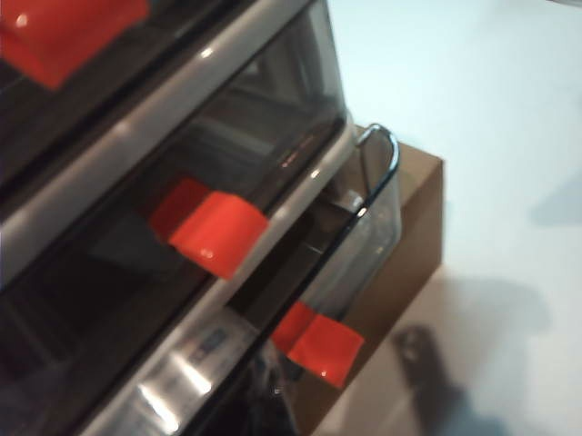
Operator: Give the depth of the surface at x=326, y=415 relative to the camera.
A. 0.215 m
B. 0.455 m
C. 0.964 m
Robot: A
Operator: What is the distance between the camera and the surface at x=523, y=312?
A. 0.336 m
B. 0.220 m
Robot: B
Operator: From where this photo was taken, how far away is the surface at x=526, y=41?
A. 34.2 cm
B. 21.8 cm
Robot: A
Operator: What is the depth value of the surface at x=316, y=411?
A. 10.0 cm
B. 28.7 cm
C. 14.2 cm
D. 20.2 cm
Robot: D
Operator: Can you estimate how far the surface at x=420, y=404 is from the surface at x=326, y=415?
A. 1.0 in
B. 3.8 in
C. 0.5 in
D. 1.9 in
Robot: D
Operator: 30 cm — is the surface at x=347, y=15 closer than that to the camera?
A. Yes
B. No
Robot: B
